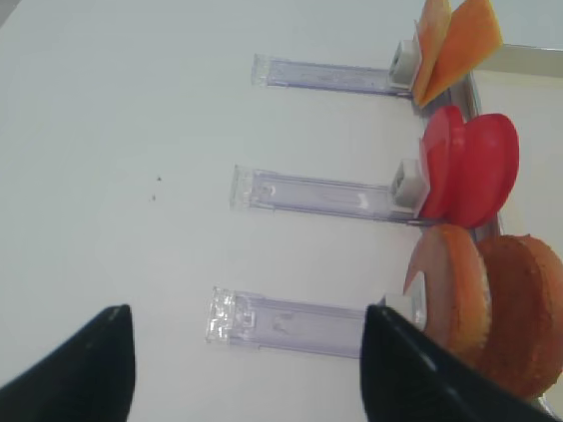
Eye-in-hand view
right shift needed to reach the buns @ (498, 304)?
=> yes
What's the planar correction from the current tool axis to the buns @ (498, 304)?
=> right: 14.1 centimeters, down: 7.8 centimeters
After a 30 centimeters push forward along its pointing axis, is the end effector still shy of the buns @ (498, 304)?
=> no
